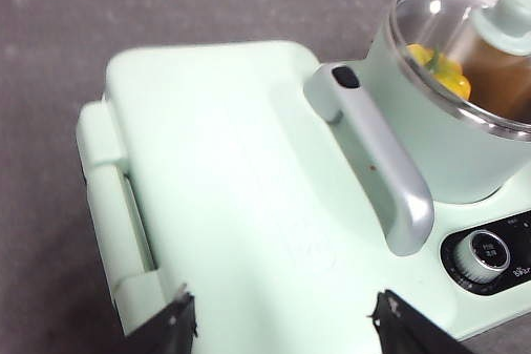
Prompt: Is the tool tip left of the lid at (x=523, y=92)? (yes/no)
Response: yes

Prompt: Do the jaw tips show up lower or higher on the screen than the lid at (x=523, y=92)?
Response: lower

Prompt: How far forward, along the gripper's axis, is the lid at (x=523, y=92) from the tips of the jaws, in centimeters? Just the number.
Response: 27.8

